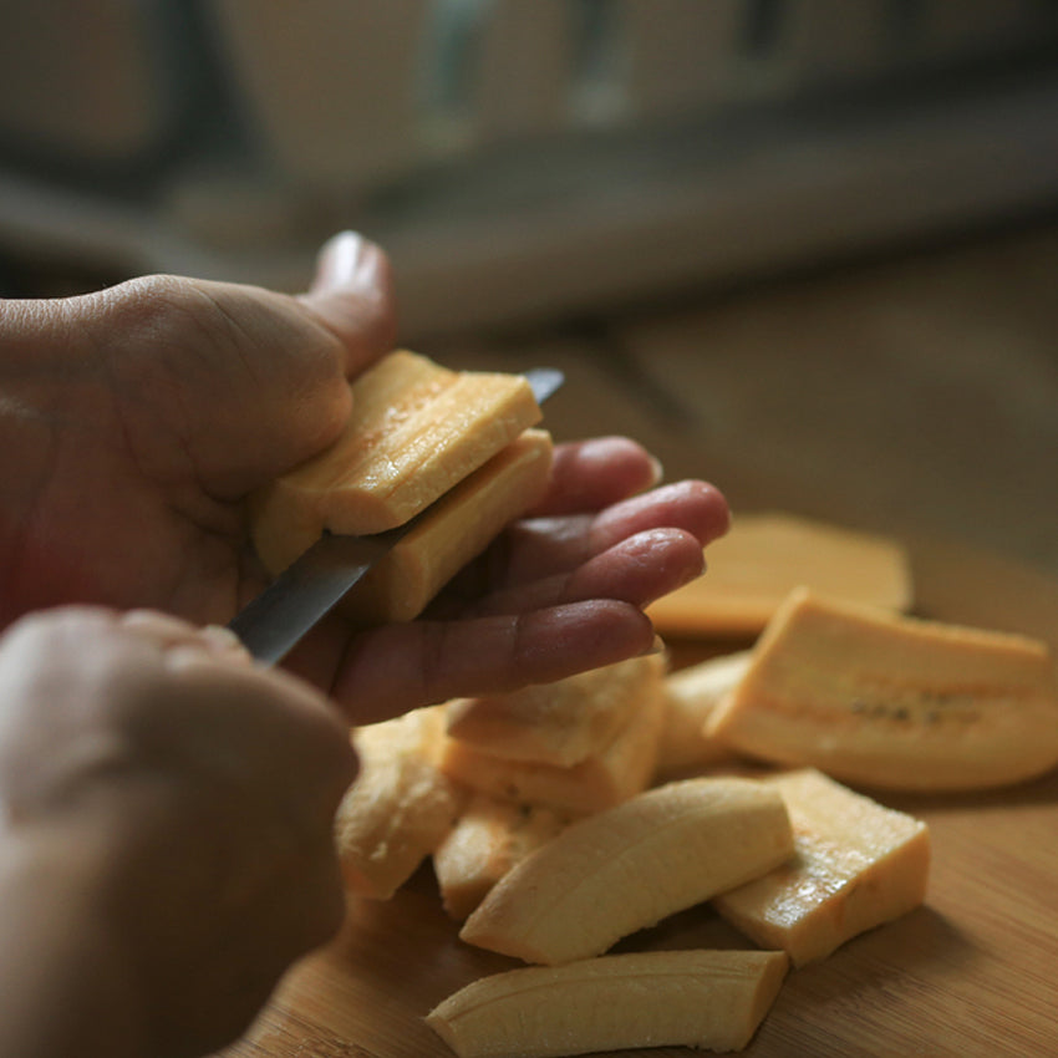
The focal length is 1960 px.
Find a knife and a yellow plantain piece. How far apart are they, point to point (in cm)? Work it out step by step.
Knife: pixel (330, 571), depth ≈ 39.2 cm
Yellow plantain piece: pixel (634, 868), depth ≈ 40.4 cm
Difference in the image plane ≈ 8.7 cm
Depth difference = 40.4 − 39.2 = 1.2 cm
Total distance = √(difference in the image plane² + depth difference²) = √(8.7² + 1.2²) = 8.8 cm
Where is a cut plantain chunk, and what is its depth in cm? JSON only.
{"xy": [614, 1003], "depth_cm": 38.4}
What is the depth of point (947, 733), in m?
0.46
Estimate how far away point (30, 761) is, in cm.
30.6
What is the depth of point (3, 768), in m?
0.31
